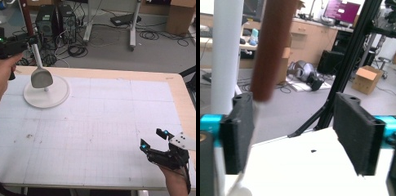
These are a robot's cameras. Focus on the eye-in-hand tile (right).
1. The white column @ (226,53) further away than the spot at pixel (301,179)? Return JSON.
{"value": false}
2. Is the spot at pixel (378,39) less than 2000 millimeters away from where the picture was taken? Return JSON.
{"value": false}
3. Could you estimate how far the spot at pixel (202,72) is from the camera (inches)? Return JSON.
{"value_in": 86.5}
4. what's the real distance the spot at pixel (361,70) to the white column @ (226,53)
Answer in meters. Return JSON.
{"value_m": 3.072}
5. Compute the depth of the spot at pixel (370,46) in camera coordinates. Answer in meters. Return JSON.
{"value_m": 3.511}
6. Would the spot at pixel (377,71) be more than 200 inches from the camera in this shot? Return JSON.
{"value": false}
